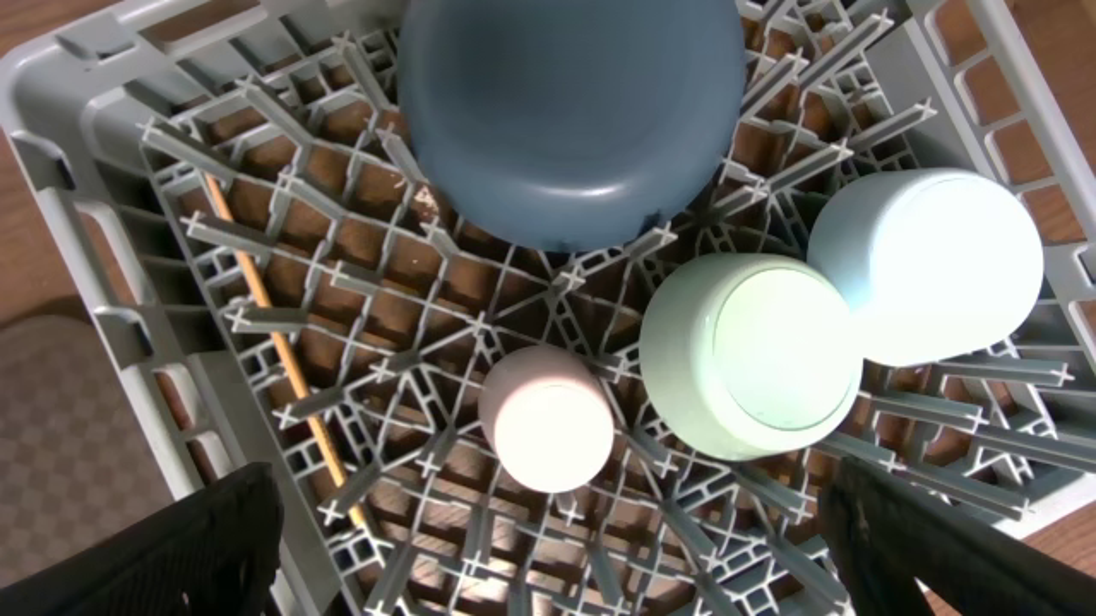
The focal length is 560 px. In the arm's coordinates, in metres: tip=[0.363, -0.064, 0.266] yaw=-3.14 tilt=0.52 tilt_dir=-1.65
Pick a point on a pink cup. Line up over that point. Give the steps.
Pink cup: pixel (545, 416)
Going straight down, the gripper lands at: (526, 409)
Error right in the image ≈ 0.009 m
Error up in the image ≈ -0.003 m
Image right, in the arm's axes = (cos(yaw), sin(yaw)) = (cos(-3.14), sin(-3.14)) = (-1.000, -0.002)
Image up, in the arm's axes = (-sin(yaw), cos(yaw)) = (0.002, -1.000)
Move = error right × image right + error up × image up = 0.009 × (-1.000, -0.002) + (-0.003) × (0.002, -1.000) = (-0.009, 0.003) m
Target = tip + move = (0.363, -0.064) + (-0.009, 0.003) = (0.354, -0.061) m
Length of the move = √((-0.009)² + 0.003²) = 0.009 m
Lined up before moving (within 0.02 m)? 0.009 < 0.02, so yes
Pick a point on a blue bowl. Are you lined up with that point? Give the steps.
Blue bowl: pixel (572, 94)
Going straight down, the gripper lands at: (526, 409)
Error right in the image ≈ 0.020 m
Error up in the image ≈ 0.156 m
Image right, in the arm's axes = (cos(yaw), sin(yaw)) = (cos(-3.14), sin(-3.14)) = (-1.000, -0.002)
Image up, in the arm's axes = (-sin(yaw), cos(yaw)) = (0.002, -1.000)
Move = error right × image right + error up × image up = 0.020 × (-1.000, -0.002) + 0.156 × (0.002, -1.000) = (-0.020, -0.156) m
Target = tip + move = (0.363, -0.064) + (-0.020, -0.156) = (0.343, -0.220) m
Length of the move = √((-0.020)² + (-0.156)²) = 0.157 m
Lined up (within 0.02 m)? 0.157 ≥ 0.02, so no
